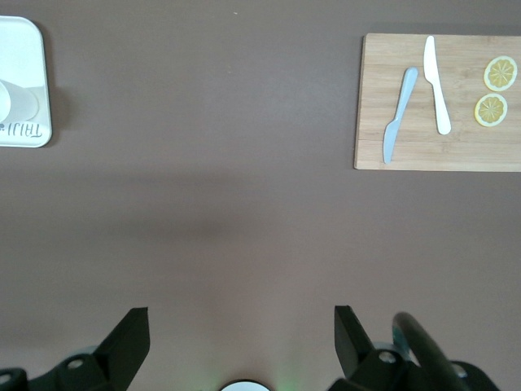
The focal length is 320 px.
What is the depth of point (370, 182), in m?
0.61
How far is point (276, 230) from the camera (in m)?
0.63
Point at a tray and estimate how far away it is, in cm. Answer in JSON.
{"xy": [33, 58], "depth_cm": 55.3}
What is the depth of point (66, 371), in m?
0.10
